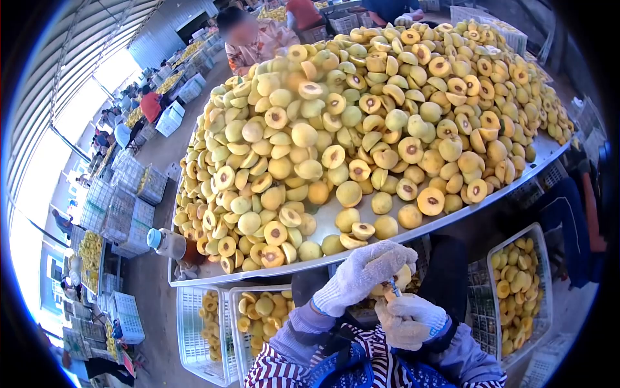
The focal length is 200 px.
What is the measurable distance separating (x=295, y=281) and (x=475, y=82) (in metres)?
0.78

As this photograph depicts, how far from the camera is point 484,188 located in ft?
1.22

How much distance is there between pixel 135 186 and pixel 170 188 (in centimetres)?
45.0

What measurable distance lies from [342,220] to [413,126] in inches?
12.55

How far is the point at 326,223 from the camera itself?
1.958 feet

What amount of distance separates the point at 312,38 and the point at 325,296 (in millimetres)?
2953

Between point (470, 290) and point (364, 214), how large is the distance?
27.01 inches

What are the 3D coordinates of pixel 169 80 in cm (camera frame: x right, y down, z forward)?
(-299.5, -237.6, 299.0)

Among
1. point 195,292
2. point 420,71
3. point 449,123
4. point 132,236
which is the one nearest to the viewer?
point 449,123

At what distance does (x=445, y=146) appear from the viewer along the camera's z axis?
1.369ft

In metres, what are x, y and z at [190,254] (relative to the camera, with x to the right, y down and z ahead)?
(-0.469, 0.250, 0.652)

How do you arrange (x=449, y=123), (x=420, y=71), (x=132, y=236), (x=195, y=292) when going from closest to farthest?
(x=449, y=123)
(x=420, y=71)
(x=195, y=292)
(x=132, y=236)

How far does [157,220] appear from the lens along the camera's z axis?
163.7 centimetres

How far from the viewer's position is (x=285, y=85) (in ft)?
1.84

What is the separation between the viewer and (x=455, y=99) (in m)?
0.42

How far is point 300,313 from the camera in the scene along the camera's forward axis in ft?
0.88

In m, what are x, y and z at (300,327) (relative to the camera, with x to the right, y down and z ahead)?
(-0.013, 0.207, 0.251)

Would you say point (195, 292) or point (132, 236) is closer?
point (195, 292)

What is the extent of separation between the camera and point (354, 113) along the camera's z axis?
526 mm

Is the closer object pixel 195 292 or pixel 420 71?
pixel 420 71

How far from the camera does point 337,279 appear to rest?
0.840ft

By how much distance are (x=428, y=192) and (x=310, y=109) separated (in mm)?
398
